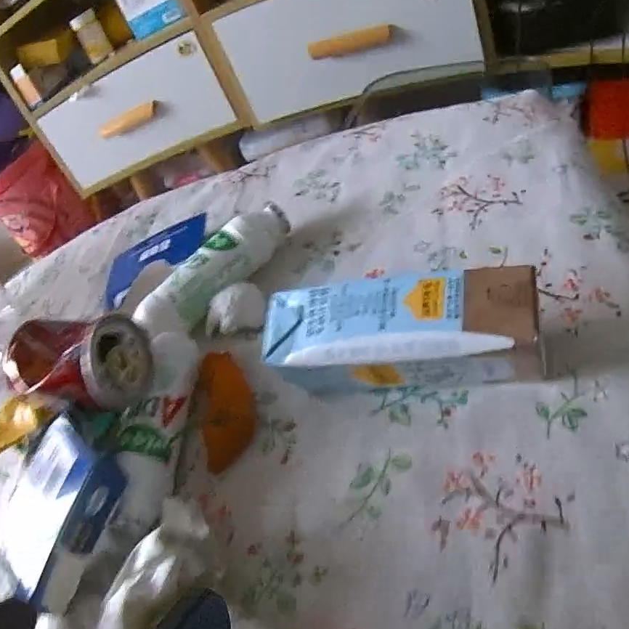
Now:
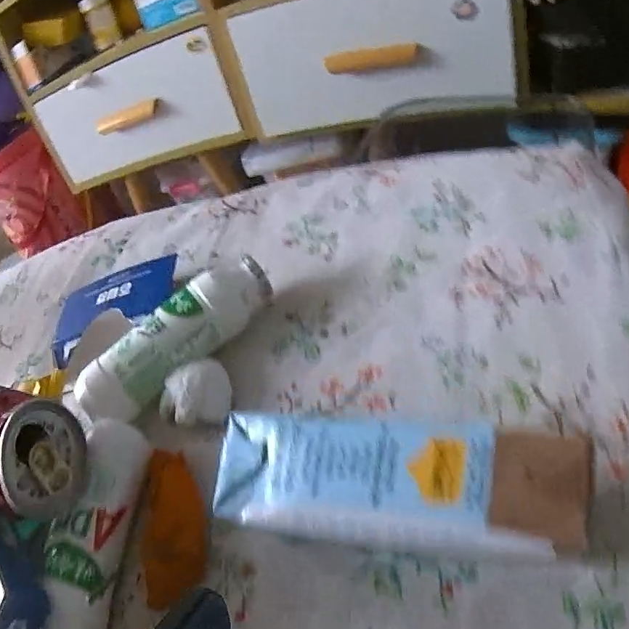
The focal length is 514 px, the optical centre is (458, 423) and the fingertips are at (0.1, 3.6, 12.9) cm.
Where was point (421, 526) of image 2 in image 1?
[416, 339]
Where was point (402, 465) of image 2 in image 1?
[399, 300]
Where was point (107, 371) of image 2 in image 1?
[162, 298]
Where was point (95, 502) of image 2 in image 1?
[161, 392]
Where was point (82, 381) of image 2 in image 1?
[141, 309]
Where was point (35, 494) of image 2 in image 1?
[113, 388]
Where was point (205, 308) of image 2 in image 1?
[239, 242]
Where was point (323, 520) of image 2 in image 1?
[346, 349]
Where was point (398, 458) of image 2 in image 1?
[397, 296]
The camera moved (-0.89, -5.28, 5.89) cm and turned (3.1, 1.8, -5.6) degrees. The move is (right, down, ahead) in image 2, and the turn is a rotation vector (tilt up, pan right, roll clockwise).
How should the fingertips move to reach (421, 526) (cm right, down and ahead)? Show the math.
Same point in image 1: (416, 339)
Lens distortion: small
Without the rotation = (416, 339) rotated by (-3.1, -1.8, 5.6) degrees = (407, 363)
Shift in y = 363 - 526 = -163 px
Pixels from centre = 363 - 423 = -60 px
Depth = (focal length * move down - pixels from centre * move ahead) / shift = (514 * (-5.28) - (-60) * 5.89) / (-163) = (-2713.92 - (-353.4)) / (-163) = -2360.52 / (-163) = 14.5 cm
Right of the camera = (x - centre x) * depth / focal length = (421 - 458) * 14.5 / 514 = -1.0 cm
Down from the camera = (y - centre y) * depth / focal length = (526 - 423) * 14.5 / 514 = 2.9 cm
From the fingertips = (right, down, depth) - fingertips = (-1.0, 2.9, 14.5) - (0.1, 3.6, 12.9) = (-1.1, -0.7, 1.6) cm
Is that point where the fingertips would close? no
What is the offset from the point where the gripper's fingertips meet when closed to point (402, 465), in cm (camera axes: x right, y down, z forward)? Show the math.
Same point in image 1: (399, 300)
Lens distortion: small
Without the rotation = (399, 300) rotated by (-3.1, -1.8, 5.6) degrees = (394, 323)
Shift in y = 323 - 465 = -142 px
Pixels from centre = 323 - 423 = -100 px
Depth = (focal length * move down - pixels from centre * move ahead) / shift = (514 * (-5.28) - (-100) * 5.89) / (-142) = (-2713.92 - (-589)) / (-142) = -2124.92 / (-142) = 15.0 cm
Right of the camera = (x - centre x) * depth / focal length = (402 - 458) * 15.0 / 514 = -1.6 cm
Down from the camera = (y - centre y) * depth / focal length = (465 - 423) * 15.0 / 514 = 1.2 cm
From the fingertips = (right, down, depth) - fingertips = (-1.6, 1.2, 15.0) - (0.1, 3.6, 12.9) = (-1.7, -2.4, 2.1) cm
Is that point where the fingertips would close? no
